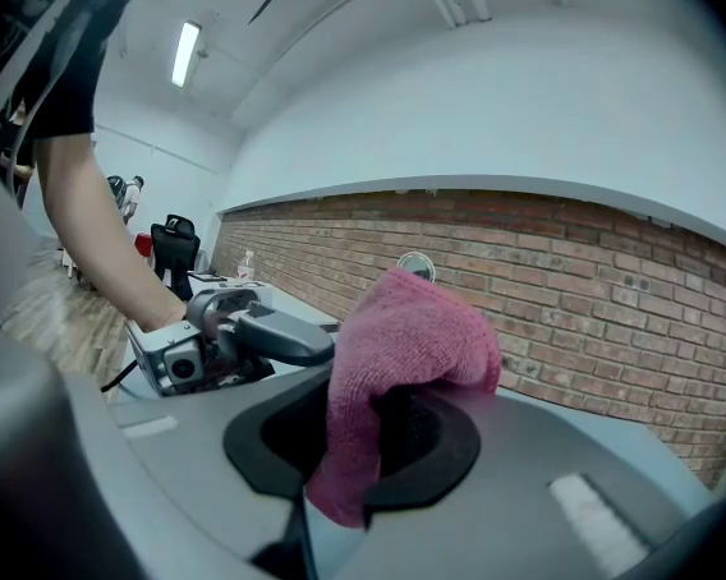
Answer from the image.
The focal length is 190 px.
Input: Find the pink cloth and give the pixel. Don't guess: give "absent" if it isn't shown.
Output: <412, 335>
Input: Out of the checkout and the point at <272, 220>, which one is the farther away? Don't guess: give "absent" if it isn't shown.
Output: absent
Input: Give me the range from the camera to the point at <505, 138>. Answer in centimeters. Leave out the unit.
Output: 46.3
